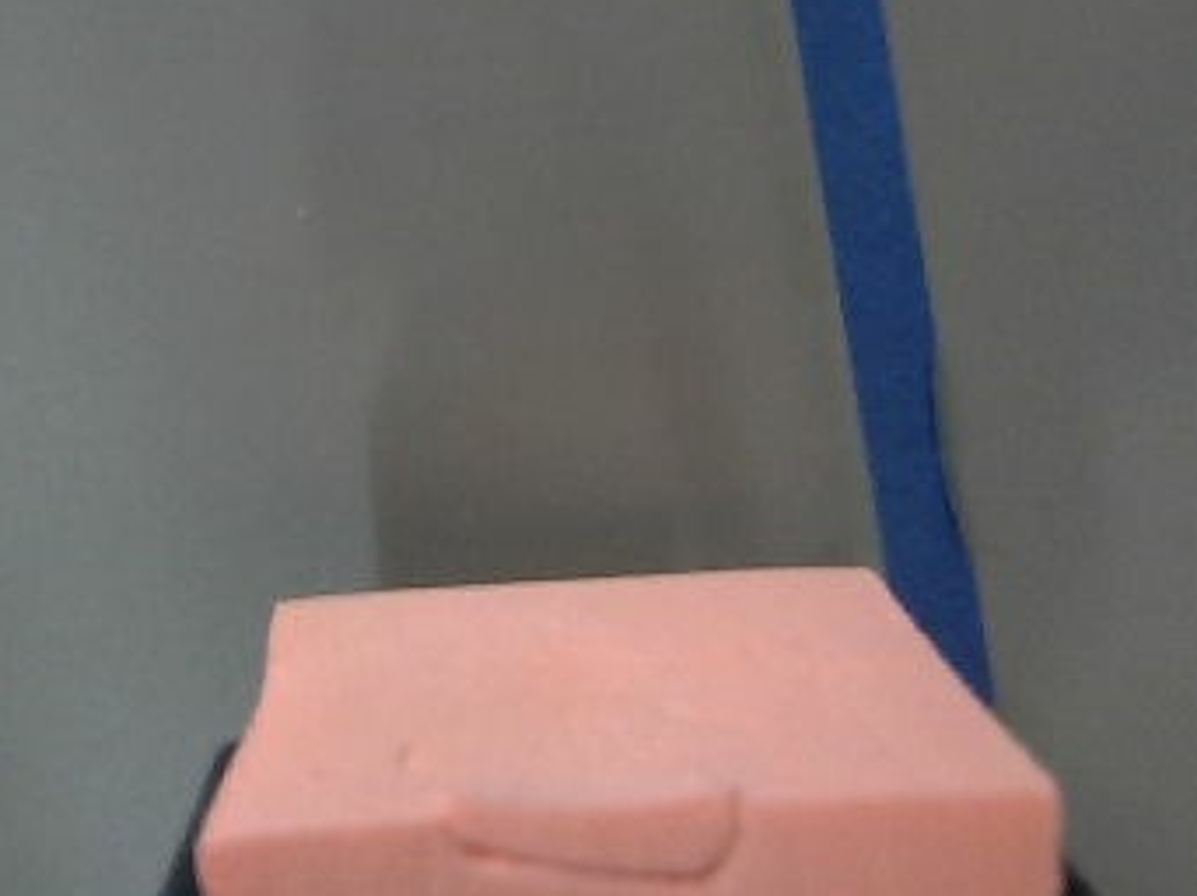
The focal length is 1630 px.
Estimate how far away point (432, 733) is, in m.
0.138
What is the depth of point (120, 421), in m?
0.193
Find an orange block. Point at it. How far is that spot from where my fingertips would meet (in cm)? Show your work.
Where the fingertips would meet: at (593, 821), depth ≈ 16.0 cm
Orange block: at (649, 824), depth ≈ 12.5 cm
Forward = object depth − fingertip depth = 12.5 − 16.0 = -3.5 cm
Right of the fingertips ≈ 0.2 cm
Down from the fingertips ≈ -1.2 cm
Distance = √(forward² + right² + down²) = √((-3.5)² + 0.2² + (-1.2)²) = 3.7 cm
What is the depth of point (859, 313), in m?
0.184
